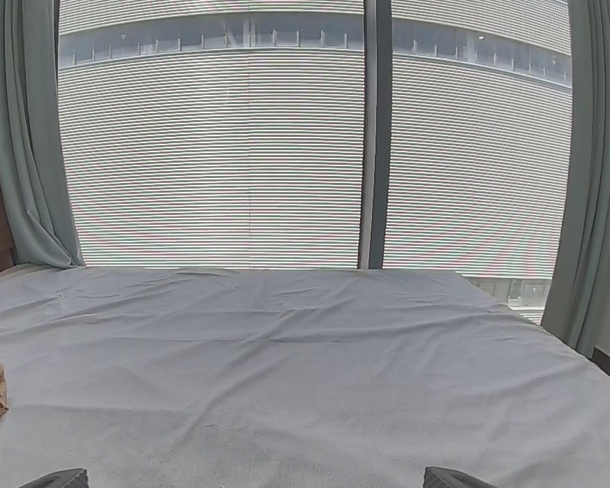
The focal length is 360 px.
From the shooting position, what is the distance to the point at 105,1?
130.2cm

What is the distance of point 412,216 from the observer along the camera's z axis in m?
1.510

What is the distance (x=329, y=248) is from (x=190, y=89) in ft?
2.959

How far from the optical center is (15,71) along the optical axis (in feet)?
3.717

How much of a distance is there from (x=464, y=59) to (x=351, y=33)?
0.484 metres

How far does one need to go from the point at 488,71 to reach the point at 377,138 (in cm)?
59.4

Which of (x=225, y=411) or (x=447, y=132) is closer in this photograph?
(x=225, y=411)

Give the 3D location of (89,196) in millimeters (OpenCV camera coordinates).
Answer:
(-926, -228, 1410)

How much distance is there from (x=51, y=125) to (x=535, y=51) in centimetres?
209.4

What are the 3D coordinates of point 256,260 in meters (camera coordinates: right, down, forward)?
(-0.211, 0.068, 1.574)

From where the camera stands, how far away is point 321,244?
63.50 inches

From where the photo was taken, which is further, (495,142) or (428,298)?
(495,142)

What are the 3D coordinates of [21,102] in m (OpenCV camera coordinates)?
(-1.124, -0.616, 1.169)

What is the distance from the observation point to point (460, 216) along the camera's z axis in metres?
1.521

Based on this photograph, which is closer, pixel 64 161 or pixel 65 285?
pixel 65 285

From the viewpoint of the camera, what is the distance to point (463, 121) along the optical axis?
1.457 m

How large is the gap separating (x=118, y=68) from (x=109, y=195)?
550 mm

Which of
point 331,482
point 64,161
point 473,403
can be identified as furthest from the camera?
point 64,161

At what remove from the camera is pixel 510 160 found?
1.492 metres

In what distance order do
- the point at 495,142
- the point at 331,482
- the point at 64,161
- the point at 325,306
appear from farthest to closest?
the point at 495,142 > the point at 64,161 > the point at 325,306 > the point at 331,482

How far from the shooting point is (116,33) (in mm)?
1329

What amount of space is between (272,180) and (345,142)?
0.354 meters

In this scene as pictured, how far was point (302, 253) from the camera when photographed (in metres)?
1.604
